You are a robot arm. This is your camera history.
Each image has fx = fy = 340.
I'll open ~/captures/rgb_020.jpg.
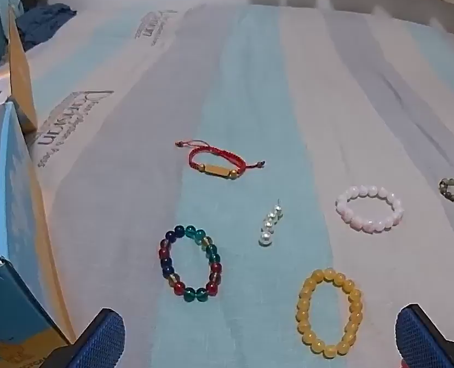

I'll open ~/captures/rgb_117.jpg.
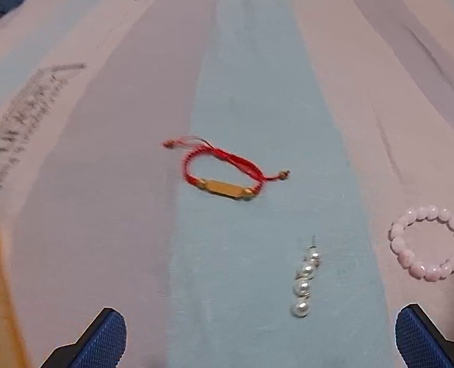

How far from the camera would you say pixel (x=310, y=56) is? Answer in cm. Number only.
43.5
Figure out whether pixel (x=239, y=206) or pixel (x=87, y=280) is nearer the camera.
pixel (x=87, y=280)
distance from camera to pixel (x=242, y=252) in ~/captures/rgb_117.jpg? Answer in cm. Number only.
23.1
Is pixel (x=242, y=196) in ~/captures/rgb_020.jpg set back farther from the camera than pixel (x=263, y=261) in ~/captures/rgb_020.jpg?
yep
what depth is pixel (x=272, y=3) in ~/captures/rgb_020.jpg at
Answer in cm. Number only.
112.3
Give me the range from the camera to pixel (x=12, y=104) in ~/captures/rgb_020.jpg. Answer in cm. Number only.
28.4
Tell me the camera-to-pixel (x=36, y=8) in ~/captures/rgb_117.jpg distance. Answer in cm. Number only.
72.1
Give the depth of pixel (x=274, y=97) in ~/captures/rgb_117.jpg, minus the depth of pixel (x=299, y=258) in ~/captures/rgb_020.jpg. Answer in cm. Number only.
8.1
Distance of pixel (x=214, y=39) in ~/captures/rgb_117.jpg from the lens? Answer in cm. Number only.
47.8
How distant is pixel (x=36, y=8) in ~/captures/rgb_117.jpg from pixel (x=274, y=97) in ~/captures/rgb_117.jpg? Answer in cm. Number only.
78.6
